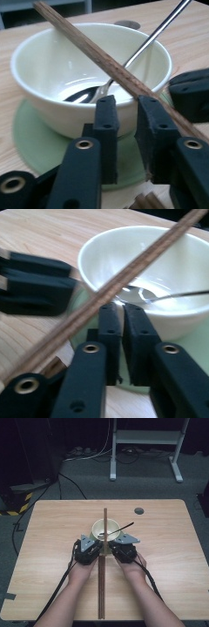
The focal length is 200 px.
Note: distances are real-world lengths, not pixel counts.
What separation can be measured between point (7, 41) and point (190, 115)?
0.308m

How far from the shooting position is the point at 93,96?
18.1 cm

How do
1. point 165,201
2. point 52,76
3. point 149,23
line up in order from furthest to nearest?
point 149,23 → point 52,76 → point 165,201

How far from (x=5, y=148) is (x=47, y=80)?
0.071 meters

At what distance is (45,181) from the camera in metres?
0.061

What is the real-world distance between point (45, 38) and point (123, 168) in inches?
5.20

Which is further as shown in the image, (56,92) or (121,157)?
(56,92)

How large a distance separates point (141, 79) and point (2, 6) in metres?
1.660

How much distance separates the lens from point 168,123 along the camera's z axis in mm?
72

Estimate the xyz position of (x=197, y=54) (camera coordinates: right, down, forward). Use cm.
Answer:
(14.0, -7.5, 30.5)

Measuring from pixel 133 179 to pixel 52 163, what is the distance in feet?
0.211

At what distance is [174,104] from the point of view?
0.365ft

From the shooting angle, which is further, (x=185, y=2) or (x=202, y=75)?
(x=185, y=2)

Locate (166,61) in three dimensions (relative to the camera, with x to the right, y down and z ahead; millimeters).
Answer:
(49, -34, 159)

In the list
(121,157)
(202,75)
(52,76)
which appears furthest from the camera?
(52,76)

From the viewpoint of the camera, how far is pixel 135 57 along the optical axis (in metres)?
0.183

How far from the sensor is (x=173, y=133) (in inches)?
2.73

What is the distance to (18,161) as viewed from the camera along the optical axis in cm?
16.7

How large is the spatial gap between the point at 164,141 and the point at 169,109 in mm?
42

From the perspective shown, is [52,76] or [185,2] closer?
[185,2]

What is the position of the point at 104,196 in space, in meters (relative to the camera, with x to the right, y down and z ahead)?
(0.000, 0.066, 0.148)

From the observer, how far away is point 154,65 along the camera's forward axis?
17.9 cm

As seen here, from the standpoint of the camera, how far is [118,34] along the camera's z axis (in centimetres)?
20.2
